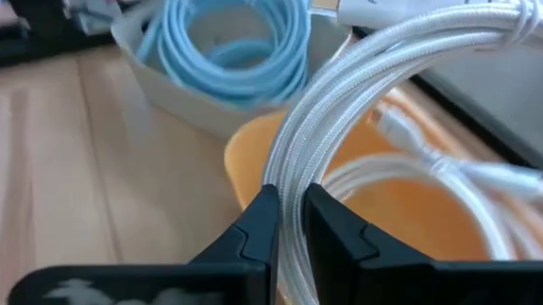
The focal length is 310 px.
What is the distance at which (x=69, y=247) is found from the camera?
0.229 m

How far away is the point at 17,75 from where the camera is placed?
350 mm

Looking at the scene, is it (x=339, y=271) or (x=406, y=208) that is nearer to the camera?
(x=339, y=271)

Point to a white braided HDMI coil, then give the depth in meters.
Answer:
[382,67], 0.095 meters

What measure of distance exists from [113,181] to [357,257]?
10.10 inches

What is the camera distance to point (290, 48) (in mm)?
284

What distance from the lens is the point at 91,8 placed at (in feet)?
1.221

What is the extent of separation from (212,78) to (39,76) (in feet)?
0.749

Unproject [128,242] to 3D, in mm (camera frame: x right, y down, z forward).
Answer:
(-109, 69, 234)

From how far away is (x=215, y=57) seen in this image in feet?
1.075

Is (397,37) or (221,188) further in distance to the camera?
(221,188)

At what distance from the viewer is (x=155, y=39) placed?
298 mm

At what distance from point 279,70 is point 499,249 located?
21.3cm

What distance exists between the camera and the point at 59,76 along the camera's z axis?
13.88 inches

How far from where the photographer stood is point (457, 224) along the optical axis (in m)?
0.225

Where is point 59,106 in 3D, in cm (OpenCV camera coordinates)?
(-22.6, -4.9, 32.2)

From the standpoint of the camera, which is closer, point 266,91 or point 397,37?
point 397,37

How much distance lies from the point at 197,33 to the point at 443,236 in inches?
11.40
